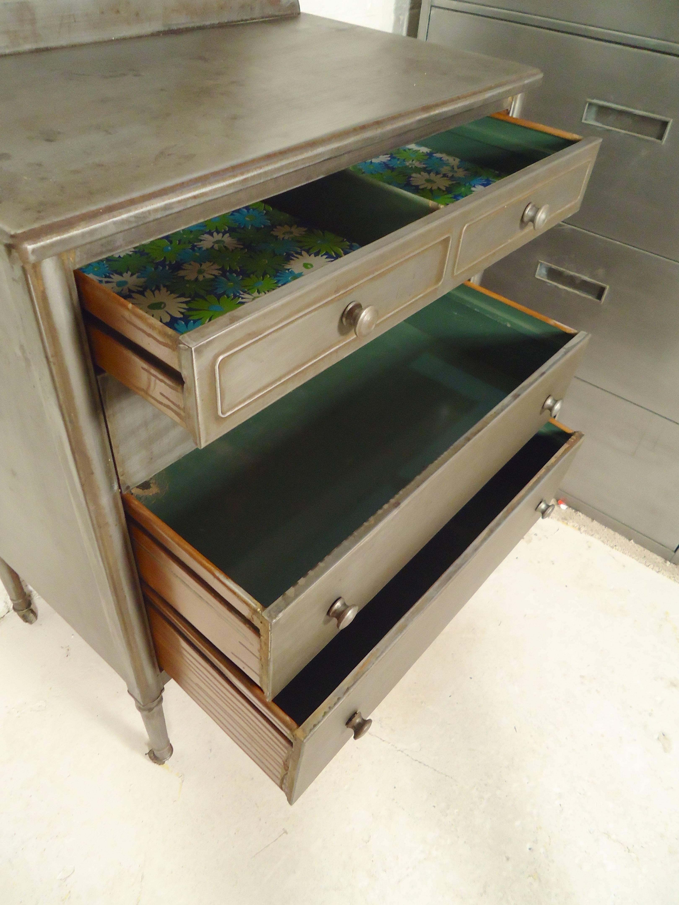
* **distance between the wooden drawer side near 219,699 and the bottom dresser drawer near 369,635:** 0.26 m
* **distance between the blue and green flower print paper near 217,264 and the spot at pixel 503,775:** 1.06 m
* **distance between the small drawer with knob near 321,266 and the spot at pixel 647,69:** 0.85 m
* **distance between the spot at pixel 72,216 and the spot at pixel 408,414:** 0.78 m
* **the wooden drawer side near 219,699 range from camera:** 1.28 m
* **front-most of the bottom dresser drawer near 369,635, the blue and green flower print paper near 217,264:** the blue and green flower print paper
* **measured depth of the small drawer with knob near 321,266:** 1.14 m
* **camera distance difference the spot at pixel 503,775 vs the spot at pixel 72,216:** 0.72 m
